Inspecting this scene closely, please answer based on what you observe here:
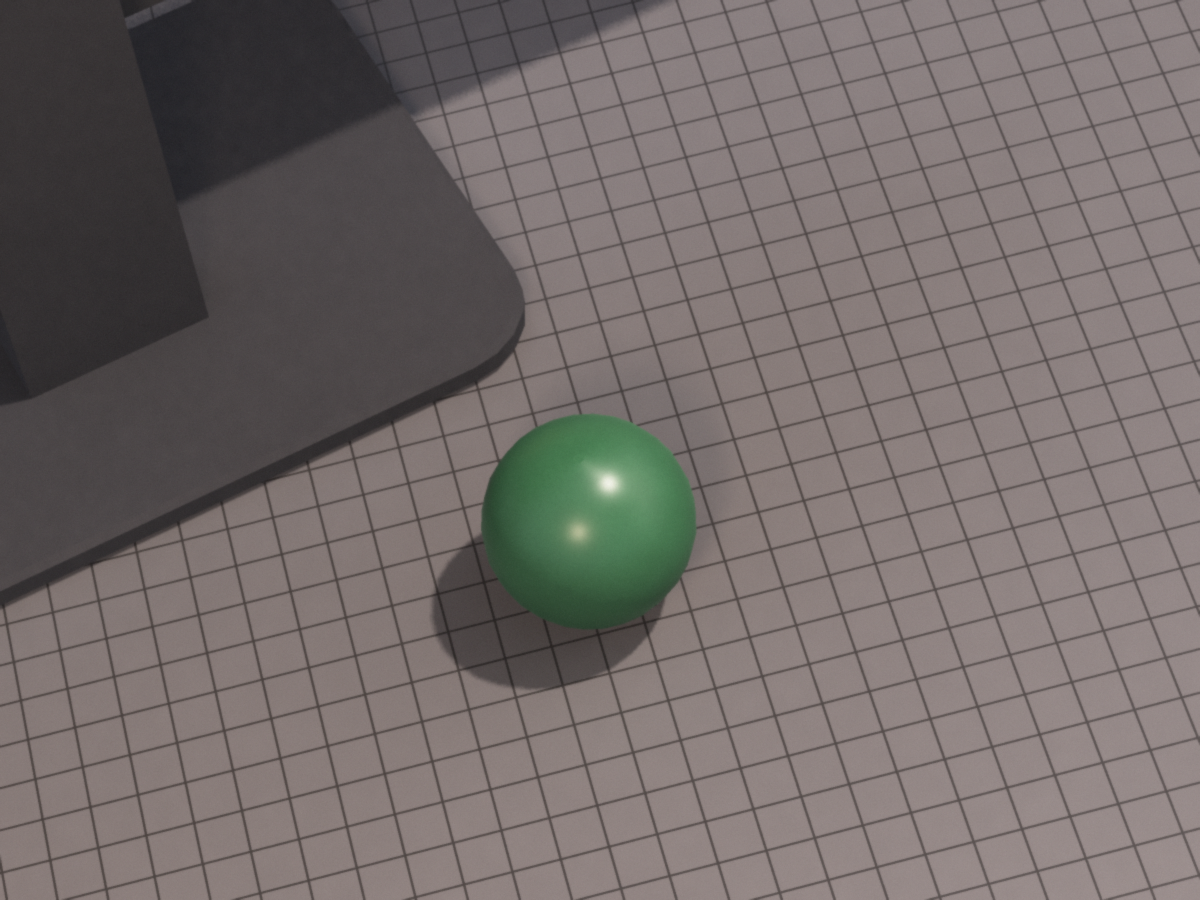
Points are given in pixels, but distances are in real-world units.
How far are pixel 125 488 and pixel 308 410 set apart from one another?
55mm

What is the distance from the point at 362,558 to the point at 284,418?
0.048 m

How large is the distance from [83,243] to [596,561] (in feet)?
0.564

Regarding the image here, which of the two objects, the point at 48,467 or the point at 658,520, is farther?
the point at 48,467

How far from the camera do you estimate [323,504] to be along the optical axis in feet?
3.503

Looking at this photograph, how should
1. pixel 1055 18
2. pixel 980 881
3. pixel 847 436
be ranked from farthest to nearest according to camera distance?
pixel 1055 18, pixel 847 436, pixel 980 881

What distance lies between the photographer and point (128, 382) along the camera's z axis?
1.086 meters

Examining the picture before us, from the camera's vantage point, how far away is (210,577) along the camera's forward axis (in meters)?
1.057

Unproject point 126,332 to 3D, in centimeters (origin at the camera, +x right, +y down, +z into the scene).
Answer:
(-13.3, -3.3, 108.5)

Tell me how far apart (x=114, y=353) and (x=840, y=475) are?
0.207 m

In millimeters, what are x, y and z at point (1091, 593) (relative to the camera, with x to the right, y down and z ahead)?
(130, 38, 1027)

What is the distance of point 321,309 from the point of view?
3.593 ft

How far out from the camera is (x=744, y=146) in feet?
3.705

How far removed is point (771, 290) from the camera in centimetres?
109.7

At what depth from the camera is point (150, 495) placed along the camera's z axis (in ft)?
3.485

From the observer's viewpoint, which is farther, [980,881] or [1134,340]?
[1134,340]

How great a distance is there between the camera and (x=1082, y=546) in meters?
1.036
